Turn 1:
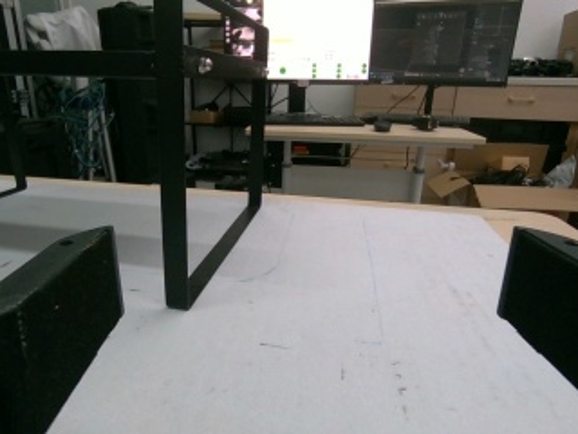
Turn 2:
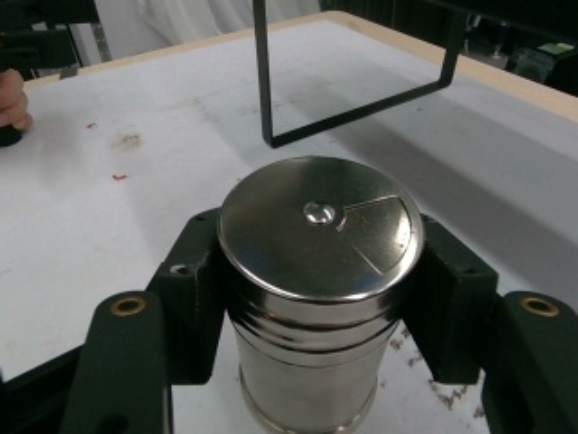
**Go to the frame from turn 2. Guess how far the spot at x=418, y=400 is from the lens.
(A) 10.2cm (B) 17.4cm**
B

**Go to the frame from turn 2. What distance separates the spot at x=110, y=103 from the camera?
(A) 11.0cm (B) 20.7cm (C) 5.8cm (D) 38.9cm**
D

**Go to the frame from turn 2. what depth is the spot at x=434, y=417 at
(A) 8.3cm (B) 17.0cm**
B

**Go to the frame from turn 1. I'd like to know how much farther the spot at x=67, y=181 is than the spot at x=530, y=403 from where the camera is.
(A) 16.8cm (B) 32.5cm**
B

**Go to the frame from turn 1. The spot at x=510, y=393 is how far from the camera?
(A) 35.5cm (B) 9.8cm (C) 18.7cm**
C

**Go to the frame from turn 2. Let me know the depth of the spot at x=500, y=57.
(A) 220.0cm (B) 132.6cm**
A

